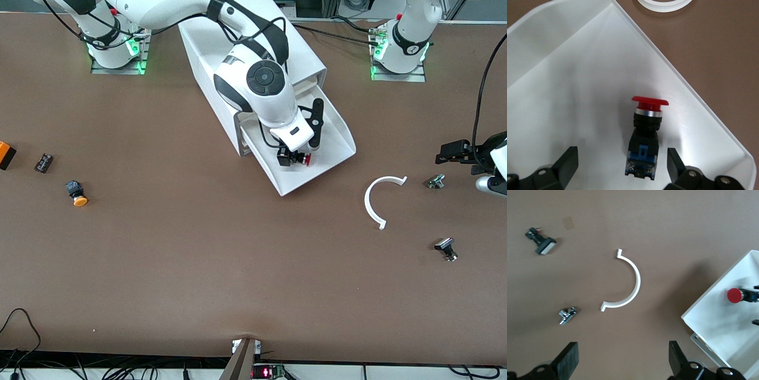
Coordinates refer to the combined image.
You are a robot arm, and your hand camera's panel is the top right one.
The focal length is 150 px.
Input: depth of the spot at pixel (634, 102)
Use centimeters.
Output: Looks like 20.7 centimeters.
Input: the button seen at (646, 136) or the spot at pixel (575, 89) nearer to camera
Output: It looks like the button seen at (646, 136) is nearer.
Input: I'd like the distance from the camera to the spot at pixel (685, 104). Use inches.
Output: Looks like 8.1 inches.
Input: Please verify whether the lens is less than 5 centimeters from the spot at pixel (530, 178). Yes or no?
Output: No.
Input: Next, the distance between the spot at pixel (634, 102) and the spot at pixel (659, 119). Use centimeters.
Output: My estimate is 4.2 centimeters.
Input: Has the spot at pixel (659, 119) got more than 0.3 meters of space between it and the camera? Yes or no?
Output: No.
